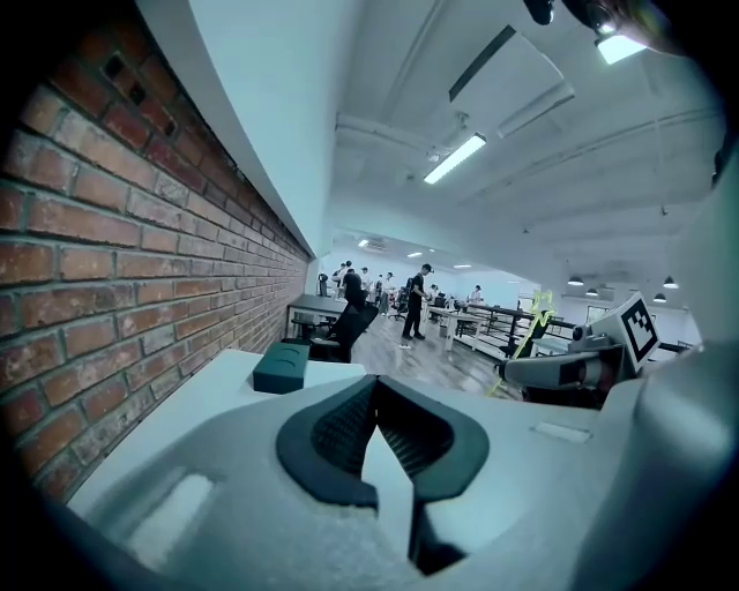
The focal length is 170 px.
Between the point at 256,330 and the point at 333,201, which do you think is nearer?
the point at 256,330

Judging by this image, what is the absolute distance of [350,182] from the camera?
3.061m

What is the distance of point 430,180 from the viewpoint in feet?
7.775

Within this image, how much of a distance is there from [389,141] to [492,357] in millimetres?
4082

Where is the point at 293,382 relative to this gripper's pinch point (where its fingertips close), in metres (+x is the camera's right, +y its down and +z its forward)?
(-0.232, 0.211, 0.341)

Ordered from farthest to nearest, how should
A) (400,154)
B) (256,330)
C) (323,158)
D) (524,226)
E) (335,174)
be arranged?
(524,226) > (335,174) > (400,154) > (323,158) > (256,330)

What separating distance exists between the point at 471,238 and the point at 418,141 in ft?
8.700

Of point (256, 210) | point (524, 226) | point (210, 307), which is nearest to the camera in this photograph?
point (210, 307)

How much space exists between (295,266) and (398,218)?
2329 millimetres

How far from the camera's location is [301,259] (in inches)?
89.03

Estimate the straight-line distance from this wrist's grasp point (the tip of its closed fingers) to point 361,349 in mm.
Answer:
2879

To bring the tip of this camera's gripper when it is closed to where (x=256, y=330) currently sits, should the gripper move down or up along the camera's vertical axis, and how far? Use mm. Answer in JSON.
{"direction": "down", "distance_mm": 186}

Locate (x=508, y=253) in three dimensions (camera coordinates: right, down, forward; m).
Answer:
(3.449, -0.978, 3.627)

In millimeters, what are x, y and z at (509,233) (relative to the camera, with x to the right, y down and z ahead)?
(3488, -1474, 3555)

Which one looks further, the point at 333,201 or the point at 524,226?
the point at 524,226

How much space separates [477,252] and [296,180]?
13.032 ft

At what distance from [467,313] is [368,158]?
376.6cm

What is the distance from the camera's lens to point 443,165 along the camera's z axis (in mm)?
1921

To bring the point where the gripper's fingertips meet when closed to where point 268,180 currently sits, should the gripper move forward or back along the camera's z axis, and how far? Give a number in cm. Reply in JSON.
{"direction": "forward", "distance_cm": 39.6}

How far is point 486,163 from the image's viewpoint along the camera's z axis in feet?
6.795

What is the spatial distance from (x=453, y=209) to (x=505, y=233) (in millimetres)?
1566

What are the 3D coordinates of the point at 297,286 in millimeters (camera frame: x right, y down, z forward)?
(-1000, -76, 2268)

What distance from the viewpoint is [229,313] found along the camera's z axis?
2.012ft

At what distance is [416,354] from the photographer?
289.4cm

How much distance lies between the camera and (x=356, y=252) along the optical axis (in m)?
4.309

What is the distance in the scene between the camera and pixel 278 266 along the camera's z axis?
50.06 inches

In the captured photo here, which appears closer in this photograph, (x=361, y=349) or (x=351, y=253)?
(x=361, y=349)
